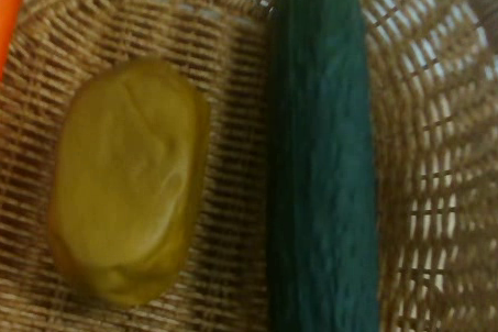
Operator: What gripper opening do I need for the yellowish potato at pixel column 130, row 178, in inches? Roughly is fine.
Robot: 2 inches
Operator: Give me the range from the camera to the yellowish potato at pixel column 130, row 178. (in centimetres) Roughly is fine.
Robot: 22 centimetres
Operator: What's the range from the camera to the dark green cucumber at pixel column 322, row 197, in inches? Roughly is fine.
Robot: 9 inches
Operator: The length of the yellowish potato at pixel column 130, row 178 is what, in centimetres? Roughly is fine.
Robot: 9 centimetres
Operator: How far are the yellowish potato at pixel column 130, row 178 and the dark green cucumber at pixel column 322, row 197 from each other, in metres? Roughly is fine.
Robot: 0.06 metres
